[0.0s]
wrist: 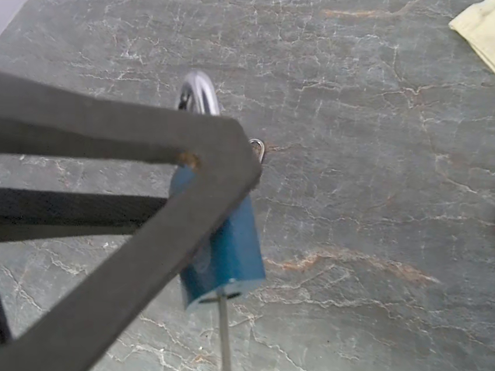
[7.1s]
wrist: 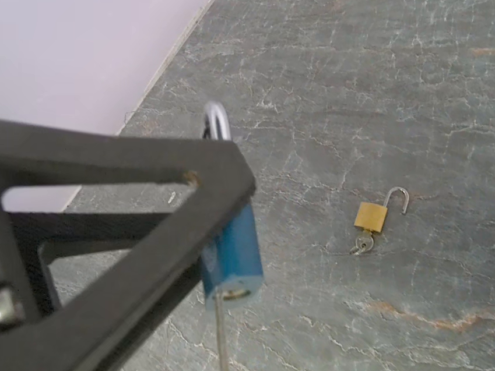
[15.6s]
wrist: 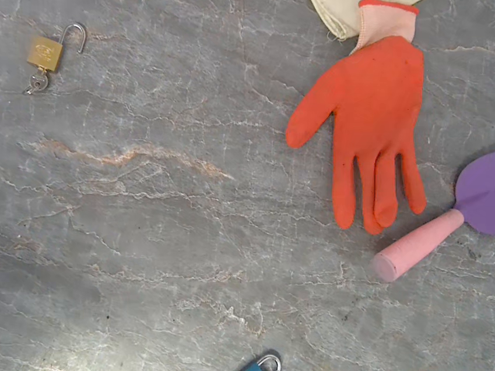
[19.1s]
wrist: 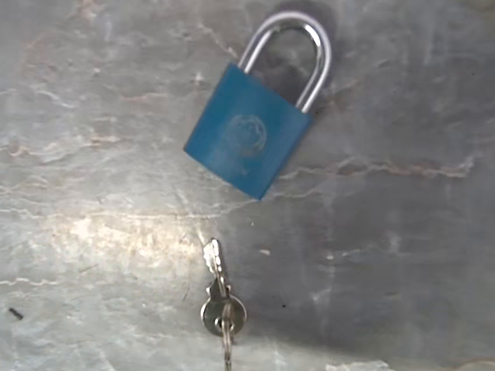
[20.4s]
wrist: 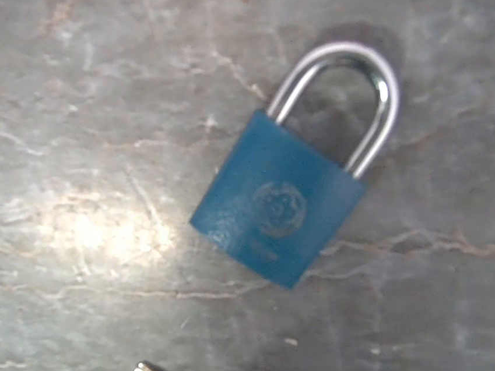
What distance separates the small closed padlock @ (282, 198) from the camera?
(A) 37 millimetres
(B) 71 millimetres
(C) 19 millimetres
B
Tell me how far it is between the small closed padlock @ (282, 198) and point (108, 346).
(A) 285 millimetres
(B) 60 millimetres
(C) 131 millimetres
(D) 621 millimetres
B
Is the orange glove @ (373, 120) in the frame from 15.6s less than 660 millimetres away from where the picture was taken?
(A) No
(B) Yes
B
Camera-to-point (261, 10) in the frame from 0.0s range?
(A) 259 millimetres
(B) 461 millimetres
B
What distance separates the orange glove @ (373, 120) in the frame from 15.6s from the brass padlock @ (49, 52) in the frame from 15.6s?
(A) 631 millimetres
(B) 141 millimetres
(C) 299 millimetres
C
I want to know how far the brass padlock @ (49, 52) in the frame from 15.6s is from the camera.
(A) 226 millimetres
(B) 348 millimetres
B
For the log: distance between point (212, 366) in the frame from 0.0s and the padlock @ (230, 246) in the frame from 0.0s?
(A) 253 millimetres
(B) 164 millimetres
A
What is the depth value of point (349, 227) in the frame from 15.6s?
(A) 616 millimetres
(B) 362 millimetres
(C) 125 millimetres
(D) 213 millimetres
B
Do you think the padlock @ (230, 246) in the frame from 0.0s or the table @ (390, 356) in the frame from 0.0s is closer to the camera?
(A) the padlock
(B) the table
A
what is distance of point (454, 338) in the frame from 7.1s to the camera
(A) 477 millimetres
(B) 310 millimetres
B
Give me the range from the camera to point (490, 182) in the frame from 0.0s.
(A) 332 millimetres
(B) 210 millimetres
A
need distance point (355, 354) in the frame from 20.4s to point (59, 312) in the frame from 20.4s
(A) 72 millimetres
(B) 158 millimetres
A
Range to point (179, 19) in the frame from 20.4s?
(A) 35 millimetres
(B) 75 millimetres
B
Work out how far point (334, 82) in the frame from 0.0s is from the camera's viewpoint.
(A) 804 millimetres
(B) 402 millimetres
B
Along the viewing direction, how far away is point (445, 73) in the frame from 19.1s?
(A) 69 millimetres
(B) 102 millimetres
B
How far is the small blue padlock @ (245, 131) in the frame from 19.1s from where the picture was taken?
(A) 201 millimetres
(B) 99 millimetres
B
